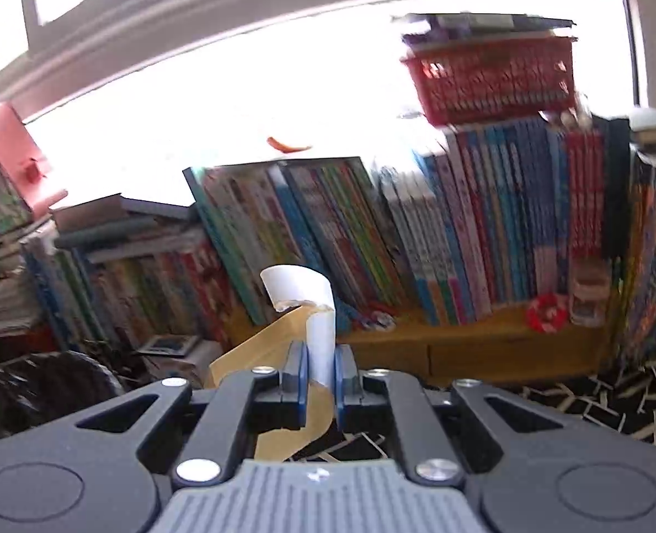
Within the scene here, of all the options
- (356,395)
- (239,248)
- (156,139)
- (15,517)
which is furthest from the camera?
(156,139)

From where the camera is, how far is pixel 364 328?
51.0 centimetres

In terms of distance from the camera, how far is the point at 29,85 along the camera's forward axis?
586 millimetres

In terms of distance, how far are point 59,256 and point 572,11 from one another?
2.810 ft

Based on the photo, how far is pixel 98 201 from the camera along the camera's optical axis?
51.4cm

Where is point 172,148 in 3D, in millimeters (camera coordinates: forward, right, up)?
(694, -283, 215)

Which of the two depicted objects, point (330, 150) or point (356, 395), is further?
point (330, 150)

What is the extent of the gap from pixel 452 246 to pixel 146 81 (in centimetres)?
58.0

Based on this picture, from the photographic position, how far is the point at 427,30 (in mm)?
363

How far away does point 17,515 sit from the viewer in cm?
3.7

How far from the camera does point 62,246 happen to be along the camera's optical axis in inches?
21.27

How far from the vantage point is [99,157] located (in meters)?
0.718

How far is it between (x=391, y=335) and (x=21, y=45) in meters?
0.959

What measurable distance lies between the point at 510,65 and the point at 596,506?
1.455ft

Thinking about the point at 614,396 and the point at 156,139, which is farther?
the point at 156,139

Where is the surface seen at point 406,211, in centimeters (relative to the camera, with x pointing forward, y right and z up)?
(43.0, 8.3, 5.9)

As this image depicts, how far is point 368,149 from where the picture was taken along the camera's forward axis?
1.544ft

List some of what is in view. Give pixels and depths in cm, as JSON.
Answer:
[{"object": "red basket", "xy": [490, 79], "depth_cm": 38.8}, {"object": "black-bagged trash bin", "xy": [49, 377], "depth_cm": 30.5}]
